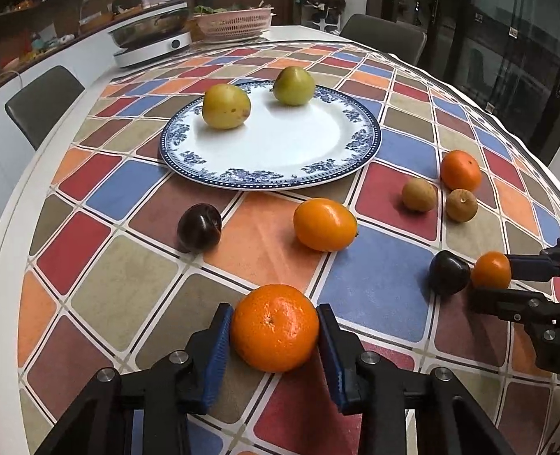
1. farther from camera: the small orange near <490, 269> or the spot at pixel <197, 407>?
The small orange near <490, 269>.
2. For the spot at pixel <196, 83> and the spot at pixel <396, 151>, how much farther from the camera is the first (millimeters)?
130 millimetres.
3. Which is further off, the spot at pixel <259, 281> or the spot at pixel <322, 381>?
The spot at pixel <259, 281>.
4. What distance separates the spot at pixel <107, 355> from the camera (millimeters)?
109 millimetres.
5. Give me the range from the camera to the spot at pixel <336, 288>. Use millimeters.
139 millimetres.
